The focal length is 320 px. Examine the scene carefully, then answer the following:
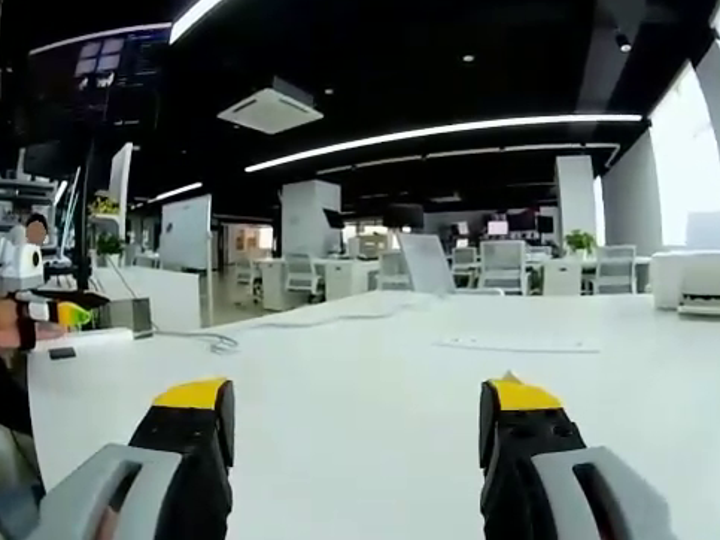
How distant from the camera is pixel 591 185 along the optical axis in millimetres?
4240

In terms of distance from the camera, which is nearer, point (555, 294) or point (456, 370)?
point (456, 370)

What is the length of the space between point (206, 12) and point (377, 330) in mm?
2262

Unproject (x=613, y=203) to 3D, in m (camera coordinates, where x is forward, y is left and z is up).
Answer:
(4.150, -4.520, 1.052)

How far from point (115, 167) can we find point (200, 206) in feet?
5.56

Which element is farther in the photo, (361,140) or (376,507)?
(361,140)

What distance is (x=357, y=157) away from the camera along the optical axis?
186.44 inches

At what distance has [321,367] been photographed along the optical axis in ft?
1.44

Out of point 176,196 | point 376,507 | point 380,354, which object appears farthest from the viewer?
point 176,196

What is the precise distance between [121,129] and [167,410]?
92.8 centimetres

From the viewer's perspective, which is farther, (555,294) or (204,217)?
(555,294)

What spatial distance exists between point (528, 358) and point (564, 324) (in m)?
0.24

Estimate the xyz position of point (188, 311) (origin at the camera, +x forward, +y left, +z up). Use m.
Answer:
(1.889, 1.151, -0.298)

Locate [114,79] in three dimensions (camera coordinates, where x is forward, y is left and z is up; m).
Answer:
(0.564, 0.712, 0.524)

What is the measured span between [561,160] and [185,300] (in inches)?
228.33

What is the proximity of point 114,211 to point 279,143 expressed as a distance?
269.9 cm

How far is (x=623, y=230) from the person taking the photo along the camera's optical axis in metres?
3.83

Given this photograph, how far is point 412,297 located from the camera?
3.542 ft

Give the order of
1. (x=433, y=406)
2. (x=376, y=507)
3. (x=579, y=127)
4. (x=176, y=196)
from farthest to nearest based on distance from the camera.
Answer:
(x=176, y=196) → (x=579, y=127) → (x=433, y=406) → (x=376, y=507)

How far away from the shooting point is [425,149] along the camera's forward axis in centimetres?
463.1

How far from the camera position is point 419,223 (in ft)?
14.48

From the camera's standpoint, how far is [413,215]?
441.0 centimetres

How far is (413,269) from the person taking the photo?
1471 mm
